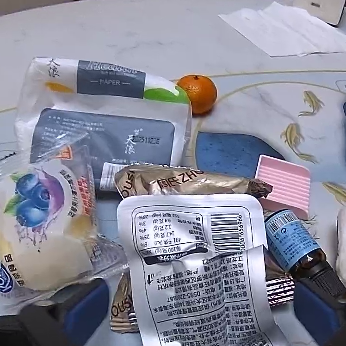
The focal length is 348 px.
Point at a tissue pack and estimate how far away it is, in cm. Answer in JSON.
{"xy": [102, 110], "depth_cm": 22.0}
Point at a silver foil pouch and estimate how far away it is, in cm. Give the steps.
Pixel: (205, 276)
Opposite edges: (133, 302), (265, 277)
Apparent span = √((265 − 133)² + (302 − 277)²) = 134 px
True span ≈ 5.9 cm
Distance from the camera = focal length × true span ÷ apparent span = 348 × 5.9 ÷ 134 = 15.3 cm
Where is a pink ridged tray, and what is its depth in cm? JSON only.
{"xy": [284, 187], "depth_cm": 24.4}
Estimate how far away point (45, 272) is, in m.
0.155
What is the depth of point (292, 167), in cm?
25.1
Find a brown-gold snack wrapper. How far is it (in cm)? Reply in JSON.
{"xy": [186, 181], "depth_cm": 18.8}
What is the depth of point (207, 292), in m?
0.144
